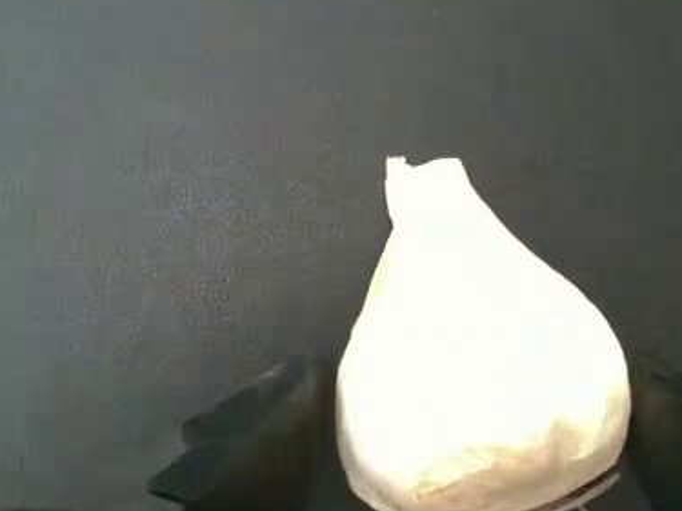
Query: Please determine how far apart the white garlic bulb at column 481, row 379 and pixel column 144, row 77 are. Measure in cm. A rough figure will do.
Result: Approx. 9 cm
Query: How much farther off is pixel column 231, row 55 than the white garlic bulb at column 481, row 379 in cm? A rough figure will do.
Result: Approx. 5 cm
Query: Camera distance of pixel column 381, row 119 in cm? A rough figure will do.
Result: Approx. 13 cm
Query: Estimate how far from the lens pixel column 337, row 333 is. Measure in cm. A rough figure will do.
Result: Approx. 12 cm
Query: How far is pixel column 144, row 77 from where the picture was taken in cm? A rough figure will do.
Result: Approx. 12 cm
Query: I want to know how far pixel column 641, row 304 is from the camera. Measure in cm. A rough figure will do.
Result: Approx. 13 cm
